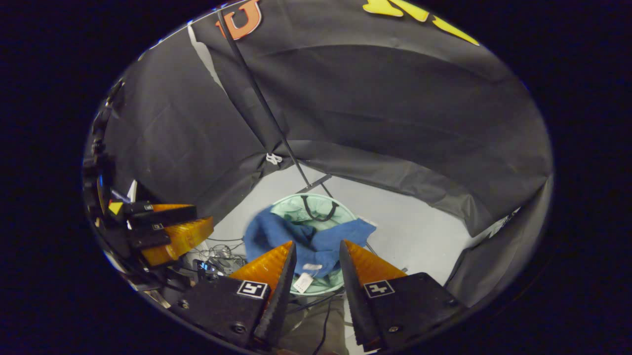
- Depth estimate for point <372, 267>, please. Answer in inches. A rough figure will do. Just the number.
= 4
- Pick the farther one: point <415, 278> or point <268, 261>.
= point <268, 261>
- How much is the distance from point <372, 267> to point <268, 261> (inches)? A rough figure will do. Just the number.
= 3
